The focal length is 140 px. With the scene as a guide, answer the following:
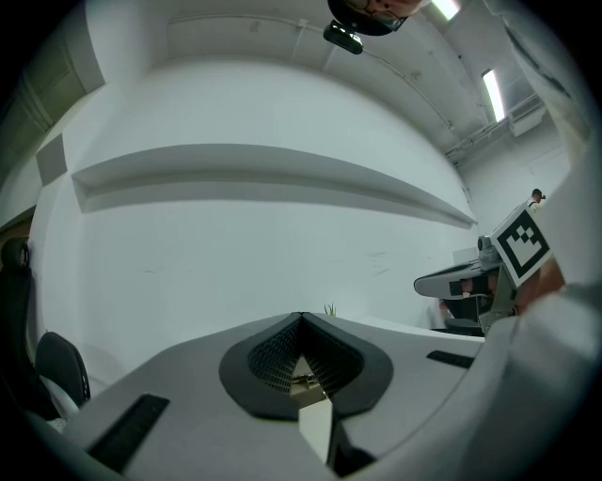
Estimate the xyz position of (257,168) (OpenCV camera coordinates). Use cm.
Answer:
(-19.3, -32.6, 58.1)

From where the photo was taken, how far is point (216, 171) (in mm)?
542

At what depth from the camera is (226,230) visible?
507 millimetres

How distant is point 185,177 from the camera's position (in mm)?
493

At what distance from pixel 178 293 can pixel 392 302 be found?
1.020m

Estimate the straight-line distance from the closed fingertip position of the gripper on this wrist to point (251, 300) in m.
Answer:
0.446

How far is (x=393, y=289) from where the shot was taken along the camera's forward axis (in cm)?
70.9

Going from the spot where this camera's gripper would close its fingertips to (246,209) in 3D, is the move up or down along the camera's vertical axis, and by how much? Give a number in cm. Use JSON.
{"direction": "up", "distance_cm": 18.5}

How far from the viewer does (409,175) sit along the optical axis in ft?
2.571

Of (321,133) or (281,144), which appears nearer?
(281,144)

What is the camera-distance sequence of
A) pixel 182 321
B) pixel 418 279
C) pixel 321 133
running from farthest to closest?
pixel 321 133 → pixel 182 321 → pixel 418 279

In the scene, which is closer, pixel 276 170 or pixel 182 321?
pixel 182 321

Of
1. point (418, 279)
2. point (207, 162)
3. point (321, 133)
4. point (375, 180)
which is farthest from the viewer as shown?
point (375, 180)

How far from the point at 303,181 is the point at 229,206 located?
0.366 metres

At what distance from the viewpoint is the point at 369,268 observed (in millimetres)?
680

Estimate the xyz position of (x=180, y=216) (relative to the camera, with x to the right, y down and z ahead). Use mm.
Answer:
(-473, -97, 458)

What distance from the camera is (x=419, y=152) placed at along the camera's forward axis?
1.040 meters

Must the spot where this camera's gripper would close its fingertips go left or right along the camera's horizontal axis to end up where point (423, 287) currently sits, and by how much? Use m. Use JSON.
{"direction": "right", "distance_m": 0.169}

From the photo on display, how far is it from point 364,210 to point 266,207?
21.15 inches

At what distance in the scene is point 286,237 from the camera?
1.894 ft

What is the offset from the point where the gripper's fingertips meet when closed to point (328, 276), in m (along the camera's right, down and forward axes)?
(0.115, 0.101, 0.488)

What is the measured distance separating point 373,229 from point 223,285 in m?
0.782

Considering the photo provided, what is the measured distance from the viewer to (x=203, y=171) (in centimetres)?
52.3

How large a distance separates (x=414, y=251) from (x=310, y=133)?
991mm

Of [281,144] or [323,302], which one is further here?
[323,302]

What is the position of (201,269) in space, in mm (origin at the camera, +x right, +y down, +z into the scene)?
(-356, 102, 449)

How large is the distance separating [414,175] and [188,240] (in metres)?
1.388
